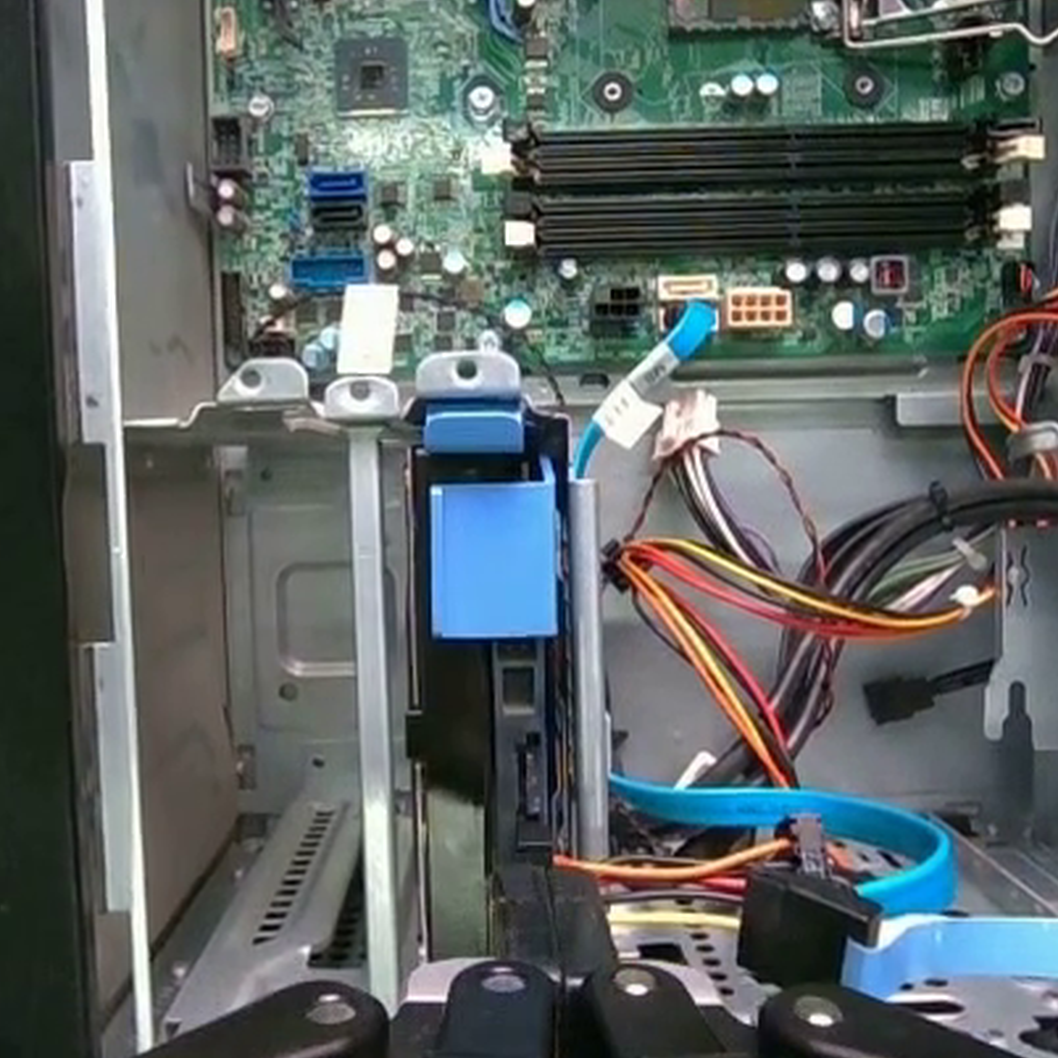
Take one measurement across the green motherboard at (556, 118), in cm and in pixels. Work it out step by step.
Actual size ~ 24.1 cm
Edges: (211, 118), (1025, 118)
Size in pixels = 1025 - 211 = 814 px
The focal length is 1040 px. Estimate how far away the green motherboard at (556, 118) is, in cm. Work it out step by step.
Distance from the camera = focal length * actual size / size in pixels = 1040 * 24.1 / 814 = 30.8 cm
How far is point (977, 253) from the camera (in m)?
0.311
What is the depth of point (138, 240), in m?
0.253
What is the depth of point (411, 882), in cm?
18.3
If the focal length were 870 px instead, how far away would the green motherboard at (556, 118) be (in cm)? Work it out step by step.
Distance from the camera = focal length * actual size / size in pixels = 870 * 24.1 / 814 = 25.8 cm
